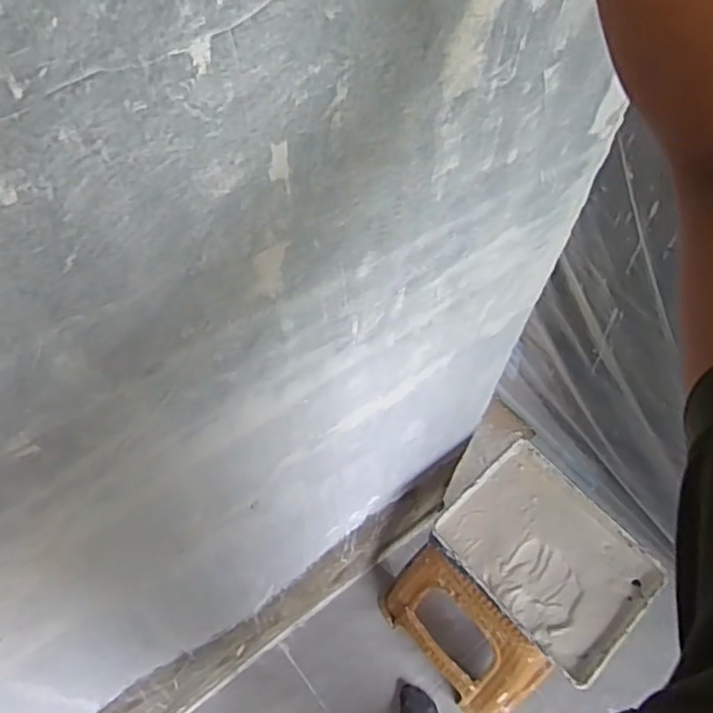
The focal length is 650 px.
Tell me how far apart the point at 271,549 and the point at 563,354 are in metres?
0.753

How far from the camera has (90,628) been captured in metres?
0.749

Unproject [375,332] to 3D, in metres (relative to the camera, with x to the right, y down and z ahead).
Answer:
(0.020, -0.025, 0.682)

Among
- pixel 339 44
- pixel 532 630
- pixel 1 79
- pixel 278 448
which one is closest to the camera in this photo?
pixel 1 79

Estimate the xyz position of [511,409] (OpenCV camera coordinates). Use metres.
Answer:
(0.431, 0.147, 1.806)

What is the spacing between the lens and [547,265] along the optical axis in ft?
2.846

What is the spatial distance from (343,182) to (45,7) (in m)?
0.243

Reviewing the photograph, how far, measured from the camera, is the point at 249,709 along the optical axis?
140.1cm

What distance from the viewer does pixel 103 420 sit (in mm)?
491

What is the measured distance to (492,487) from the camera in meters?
1.209

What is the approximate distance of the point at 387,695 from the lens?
4.636ft

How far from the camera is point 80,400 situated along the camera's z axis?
0.460m

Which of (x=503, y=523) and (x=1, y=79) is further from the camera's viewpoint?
(x=503, y=523)

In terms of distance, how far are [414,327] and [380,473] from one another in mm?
412

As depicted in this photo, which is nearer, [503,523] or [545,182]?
[545,182]

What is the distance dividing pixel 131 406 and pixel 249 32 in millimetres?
288

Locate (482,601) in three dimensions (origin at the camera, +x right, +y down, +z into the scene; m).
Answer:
(0.219, 0.426, 1.136)

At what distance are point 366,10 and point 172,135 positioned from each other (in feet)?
0.457

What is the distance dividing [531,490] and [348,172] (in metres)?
0.897

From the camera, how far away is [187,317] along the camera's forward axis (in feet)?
1.570

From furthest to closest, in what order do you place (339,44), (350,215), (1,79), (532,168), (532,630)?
(532,630) > (532,168) > (350,215) > (339,44) > (1,79)

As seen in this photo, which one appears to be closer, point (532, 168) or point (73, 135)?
point (73, 135)

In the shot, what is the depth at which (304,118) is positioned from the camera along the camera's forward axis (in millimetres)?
417
